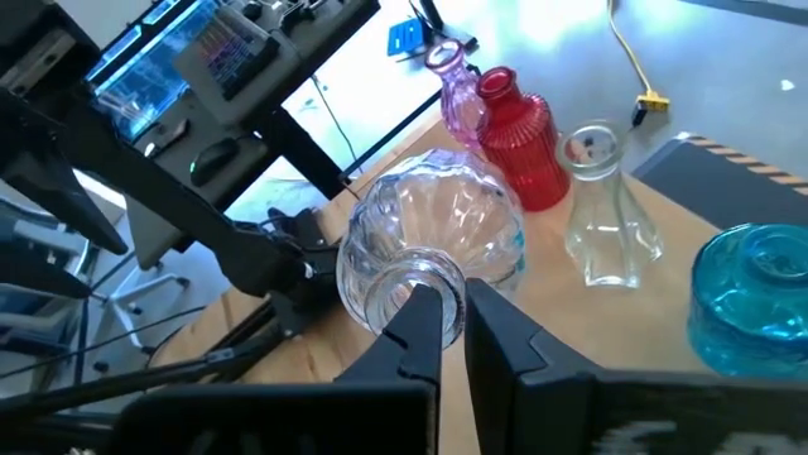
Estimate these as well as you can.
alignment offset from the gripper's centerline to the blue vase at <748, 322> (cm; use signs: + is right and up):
[+14.2, -4.9]
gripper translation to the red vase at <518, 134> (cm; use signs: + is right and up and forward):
[+6.7, +1.5, +20.9]
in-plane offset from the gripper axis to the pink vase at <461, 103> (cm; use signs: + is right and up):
[+3.6, +3.1]
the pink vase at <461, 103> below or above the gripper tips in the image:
above
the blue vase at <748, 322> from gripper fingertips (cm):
16.2
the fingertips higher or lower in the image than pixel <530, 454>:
higher
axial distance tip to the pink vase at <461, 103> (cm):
30.8
